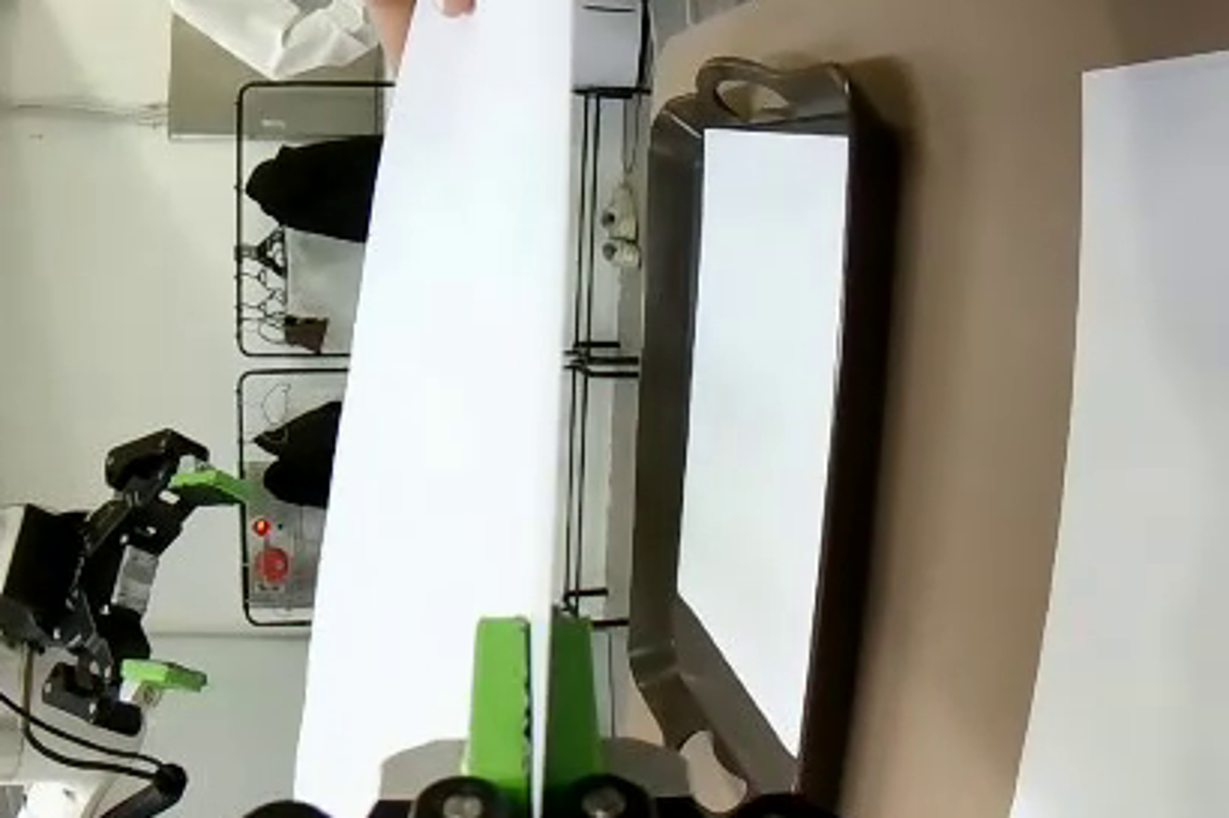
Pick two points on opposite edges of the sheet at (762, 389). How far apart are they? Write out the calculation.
True size ~ 29.7 cm
Endpoints: (744, 687), (779, 137)
Size in pixels = sqrt((779 - 744)**2 + (687 - 137)**2) = 551 px
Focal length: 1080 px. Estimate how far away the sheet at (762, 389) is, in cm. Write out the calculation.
Depth = focal length * true size / size in pixels = 1080 * 29.7 / 551 = 58.2 cm
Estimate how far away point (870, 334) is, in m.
0.421
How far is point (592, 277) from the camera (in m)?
4.369
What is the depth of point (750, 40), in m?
0.575
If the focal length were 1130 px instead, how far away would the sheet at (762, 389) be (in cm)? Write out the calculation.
Depth = focal length * true size / size in pixels = 1130 * 29.7 / 551 = 60.9 cm
